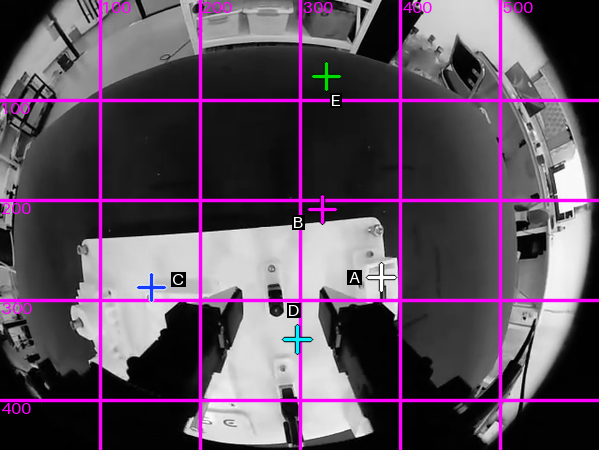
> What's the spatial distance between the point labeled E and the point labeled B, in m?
0.151 m
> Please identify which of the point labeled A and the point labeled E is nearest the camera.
It's the point labeled A.
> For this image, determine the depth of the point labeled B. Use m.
Maybe 0.152 m.
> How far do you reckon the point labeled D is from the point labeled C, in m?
I'd say 0.122 m.
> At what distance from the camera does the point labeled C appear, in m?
About 0.123 m from the camera.
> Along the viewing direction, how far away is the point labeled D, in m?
Maybe 0.131 m.
